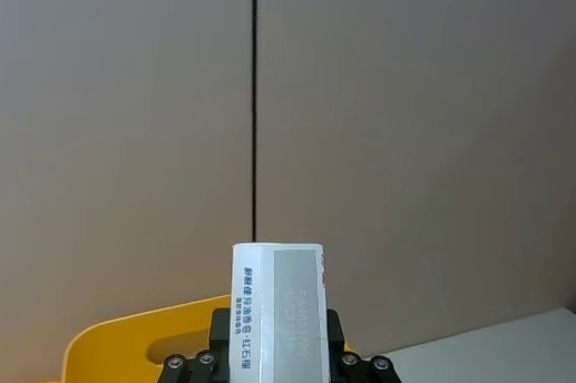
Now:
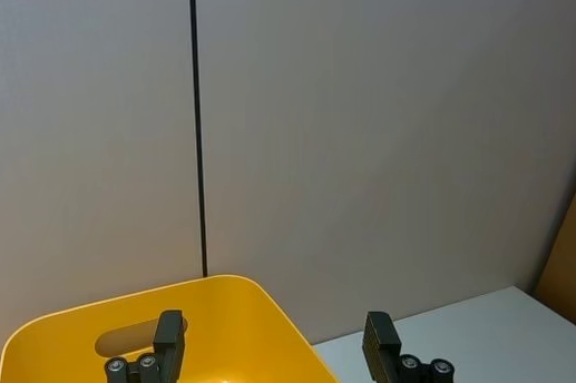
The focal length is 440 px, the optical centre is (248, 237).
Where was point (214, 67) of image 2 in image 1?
[271, 88]
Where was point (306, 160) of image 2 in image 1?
[356, 178]
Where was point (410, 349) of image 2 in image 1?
[455, 368]
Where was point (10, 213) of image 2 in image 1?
[77, 224]
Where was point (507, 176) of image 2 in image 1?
[558, 195]
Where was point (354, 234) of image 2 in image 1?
[400, 250]
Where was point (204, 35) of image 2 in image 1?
[263, 58]
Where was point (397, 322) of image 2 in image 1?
[440, 340]
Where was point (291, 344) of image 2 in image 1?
hidden
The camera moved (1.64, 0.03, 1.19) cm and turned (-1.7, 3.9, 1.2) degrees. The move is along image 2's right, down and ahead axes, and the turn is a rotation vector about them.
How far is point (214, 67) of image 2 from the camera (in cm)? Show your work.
Match in image 1: (271, 88)
Lens distortion: small
Without the rotation = (271, 88) rotated by (1.7, -3.9, -1.2) degrees = (238, 73)
Disparity in x = 238 - 214 = 24 px
Pixels from centre = 238 - 248 = -10 px
Depth = (focal length * move right - pixels from centre * move ahead) / disparity = (440 * 1.64 - (-10) * 1.19) / 24 = (721.6 - (-11.9)) / 24 = 733.5 / 24 = 30.6 cm
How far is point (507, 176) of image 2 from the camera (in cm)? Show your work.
Match in image 1: (558, 195)
Lens distortion: small
Without the rotation = (558, 195) rotated by (1.7, -3.9, -1.2) degrees = (515, 178)
Disparity in x = 515 - 507 = 8 px, too small to triangulate
Estimated depth ≈ 47.6 cm
